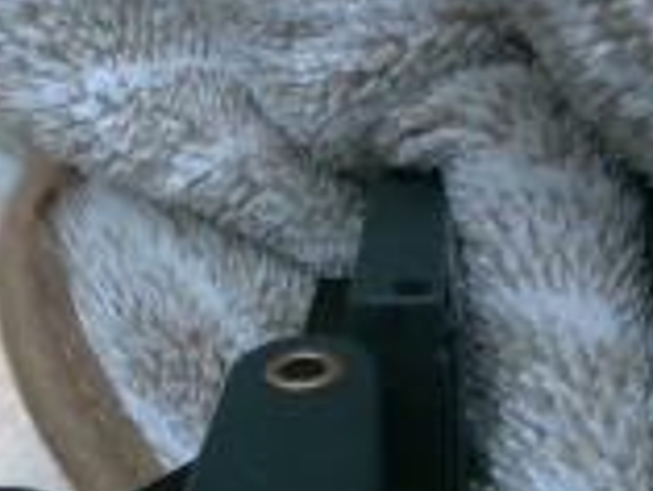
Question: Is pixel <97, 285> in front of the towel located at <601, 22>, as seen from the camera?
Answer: No

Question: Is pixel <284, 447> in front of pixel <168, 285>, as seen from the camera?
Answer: Yes

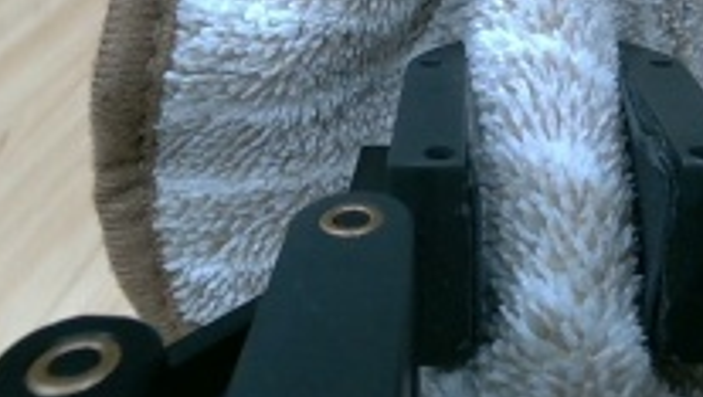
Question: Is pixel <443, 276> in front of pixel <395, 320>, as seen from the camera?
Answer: No

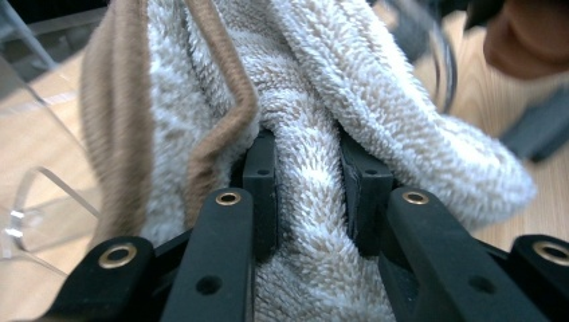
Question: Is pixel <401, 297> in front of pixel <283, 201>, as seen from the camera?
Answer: Yes

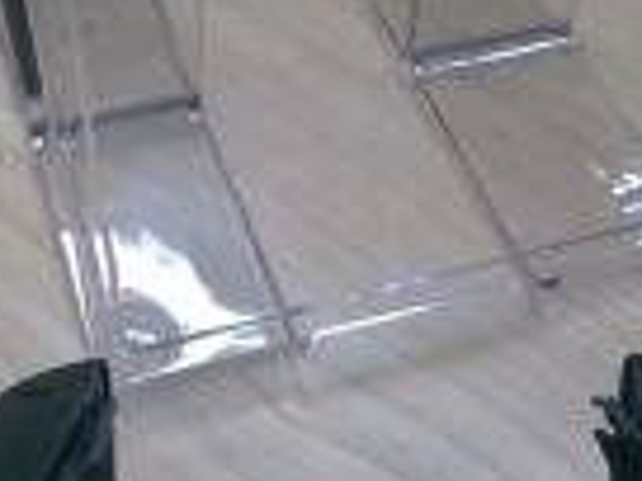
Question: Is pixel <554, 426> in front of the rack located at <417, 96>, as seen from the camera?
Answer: Yes

